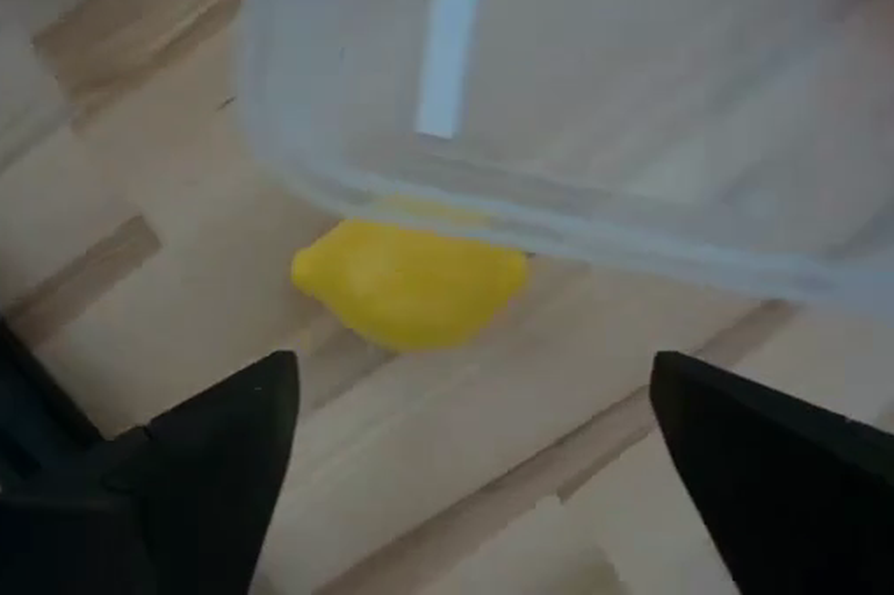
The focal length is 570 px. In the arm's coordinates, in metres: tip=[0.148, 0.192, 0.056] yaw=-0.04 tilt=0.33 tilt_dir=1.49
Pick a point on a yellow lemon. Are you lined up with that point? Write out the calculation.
Yellow lemon: pixel (410, 283)
Spot straight below the gripper: (461, 348)
Error right in the image: about -0.014 m
Error up in the image: about 0.018 m
Image right, in the arm's axes = (cos(yaw), sin(yaw)) = (cos(-0.04), sin(-0.04)) = (0.999, -0.040)
Image up, in the arm's axes = (-sin(yaw), cos(yaw)) = (0.040, 0.999)
Move = error right * image right + error up * image up = -0.014 * (0.999, -0.040) + 0.018 * (0.040, 0.999) = (-0.013, 0.019) m
Target = tip + move = (0.148, 0.192) + (-0.013, 0.019) = (0.135, 0.211) m
Distance to move = sqrt((-0.013)^2 + 0.019^2) = 0.023 m
Lined up (within 0.02 m)? 0.023 >= 0.02, so no
